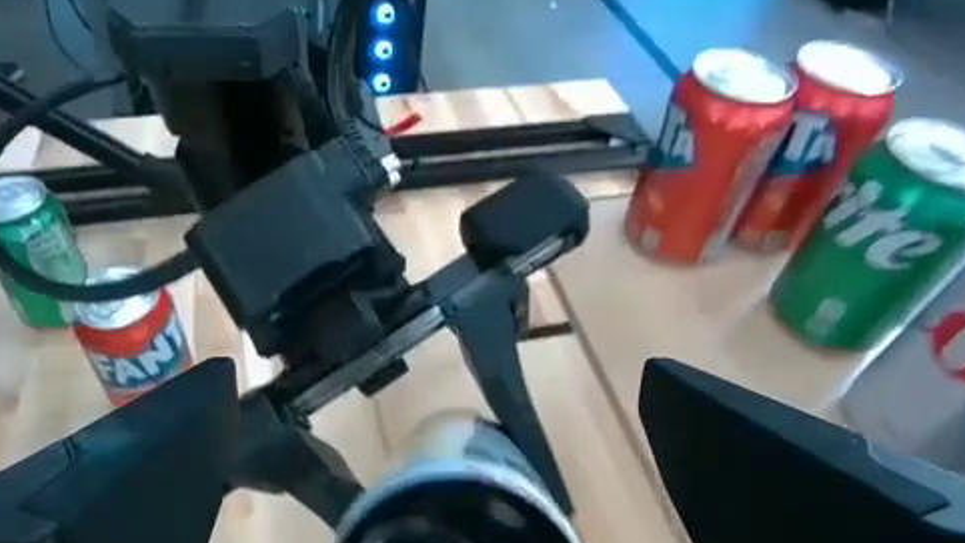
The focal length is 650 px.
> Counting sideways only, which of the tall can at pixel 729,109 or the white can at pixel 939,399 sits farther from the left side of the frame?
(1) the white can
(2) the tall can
1
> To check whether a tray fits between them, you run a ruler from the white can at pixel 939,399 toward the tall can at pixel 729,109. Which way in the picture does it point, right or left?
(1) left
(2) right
1
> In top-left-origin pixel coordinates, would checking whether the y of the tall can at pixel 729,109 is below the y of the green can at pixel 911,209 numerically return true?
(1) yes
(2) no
1
